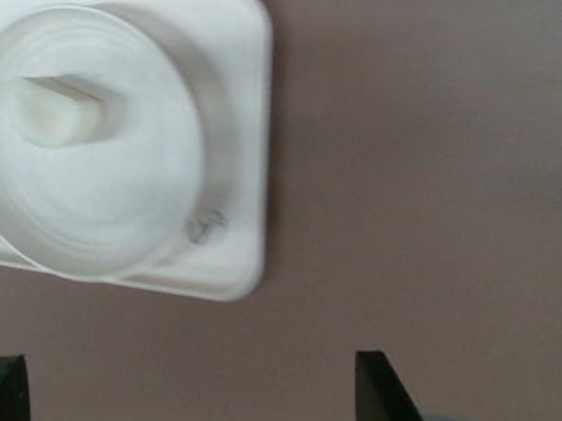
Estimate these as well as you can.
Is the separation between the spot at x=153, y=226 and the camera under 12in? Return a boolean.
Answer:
false
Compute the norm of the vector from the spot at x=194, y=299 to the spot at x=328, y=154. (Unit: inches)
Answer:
6.0
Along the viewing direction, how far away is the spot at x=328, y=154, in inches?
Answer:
14.5
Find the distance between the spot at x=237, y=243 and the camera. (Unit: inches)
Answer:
15.6
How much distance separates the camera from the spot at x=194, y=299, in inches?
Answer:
16.6
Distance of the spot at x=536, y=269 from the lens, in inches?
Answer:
14.1
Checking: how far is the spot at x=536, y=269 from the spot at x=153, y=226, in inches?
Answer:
10.1
